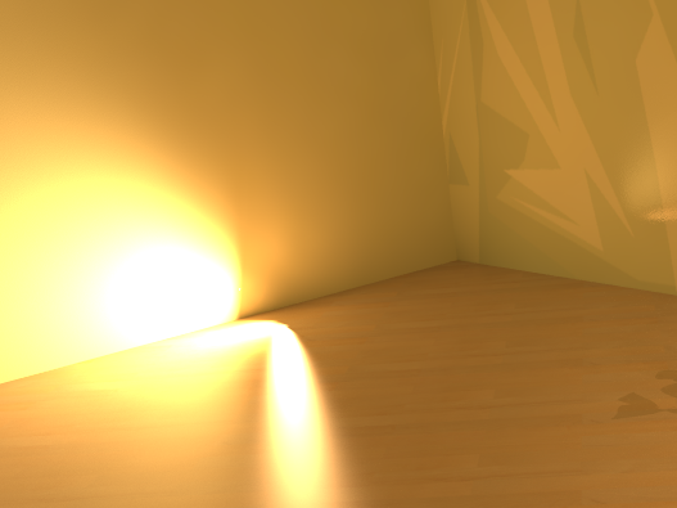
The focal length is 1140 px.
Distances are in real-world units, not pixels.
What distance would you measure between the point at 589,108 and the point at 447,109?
0.69 metres

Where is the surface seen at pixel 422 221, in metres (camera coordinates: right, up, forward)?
(0.29, 0.11, 3.97)

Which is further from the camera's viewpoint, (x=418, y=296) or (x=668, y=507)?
(x=418, y=296)

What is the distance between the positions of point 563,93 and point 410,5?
0.70m

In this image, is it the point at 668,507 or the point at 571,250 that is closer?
the point at 668,507

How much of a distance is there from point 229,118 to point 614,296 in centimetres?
129

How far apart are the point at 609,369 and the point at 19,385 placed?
1.60 metres

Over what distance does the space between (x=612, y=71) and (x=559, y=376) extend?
1.05 metres

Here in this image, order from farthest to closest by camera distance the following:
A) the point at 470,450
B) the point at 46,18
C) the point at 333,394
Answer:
the point at 46,18
the point at 333,394
the point at 470,450

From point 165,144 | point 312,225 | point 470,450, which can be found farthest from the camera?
point 312,225

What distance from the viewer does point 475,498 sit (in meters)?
2.05

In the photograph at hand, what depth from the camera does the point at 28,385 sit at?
10.5ft

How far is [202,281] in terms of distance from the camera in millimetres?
3539

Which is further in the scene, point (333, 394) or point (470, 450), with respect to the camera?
point (333, 394)

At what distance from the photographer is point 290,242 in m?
3.69

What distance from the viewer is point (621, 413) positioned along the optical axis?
2.36m

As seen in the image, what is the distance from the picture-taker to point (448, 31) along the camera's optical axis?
12.6 ft

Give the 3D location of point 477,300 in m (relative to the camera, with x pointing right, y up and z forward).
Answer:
(0.42, -0.14, 3.46)

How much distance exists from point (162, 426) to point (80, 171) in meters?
0.94

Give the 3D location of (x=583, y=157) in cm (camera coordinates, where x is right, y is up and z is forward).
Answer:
(75, 29, 342)

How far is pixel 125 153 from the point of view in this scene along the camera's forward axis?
3370mm

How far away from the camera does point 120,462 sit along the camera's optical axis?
2.49 meters

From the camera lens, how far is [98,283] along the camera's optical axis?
11.0ft
